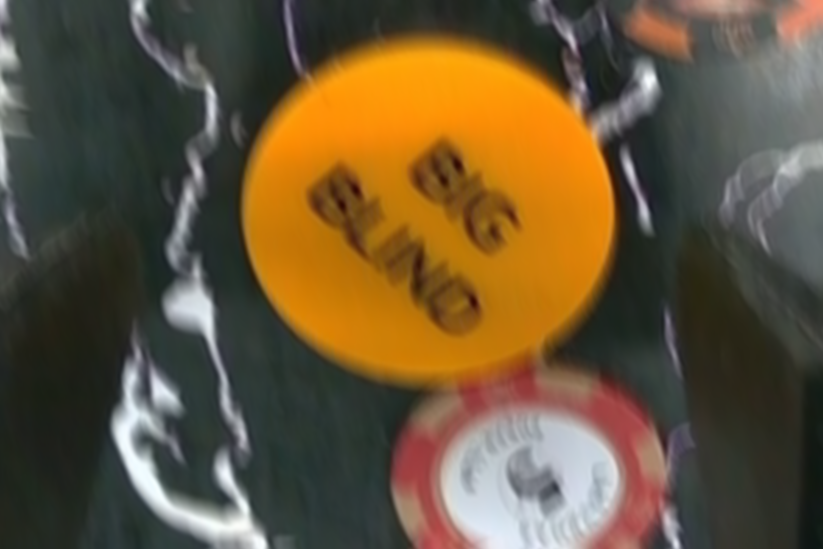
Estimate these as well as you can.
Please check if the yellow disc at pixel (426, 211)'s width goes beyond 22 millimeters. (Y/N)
Y.
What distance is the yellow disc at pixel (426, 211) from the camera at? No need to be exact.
155 millimeters.
